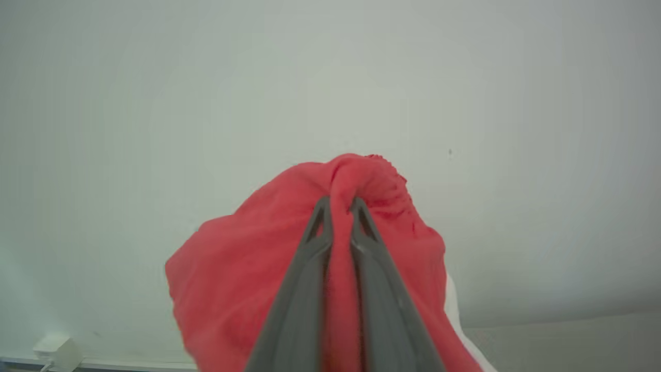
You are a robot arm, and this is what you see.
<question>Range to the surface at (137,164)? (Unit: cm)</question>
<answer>44.7</answer>
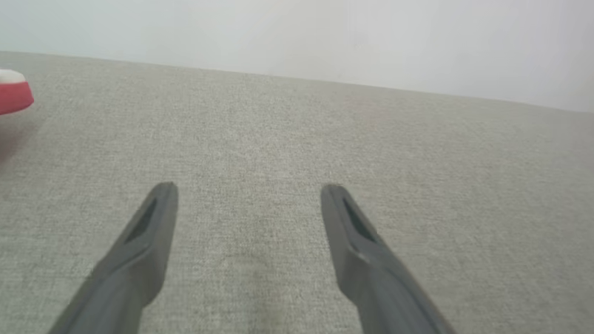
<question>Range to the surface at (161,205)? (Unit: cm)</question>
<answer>9.2</answer>
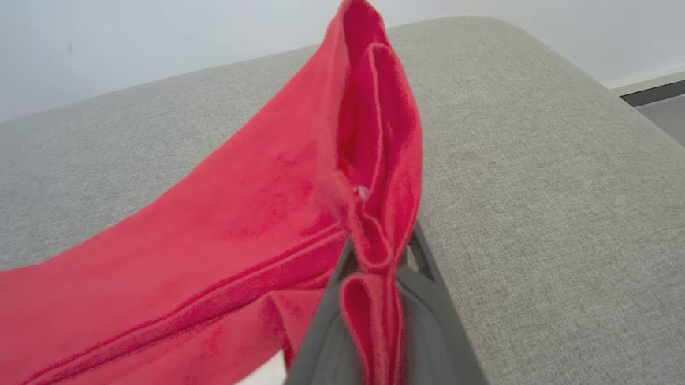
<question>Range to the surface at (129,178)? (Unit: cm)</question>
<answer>26.6</answer>
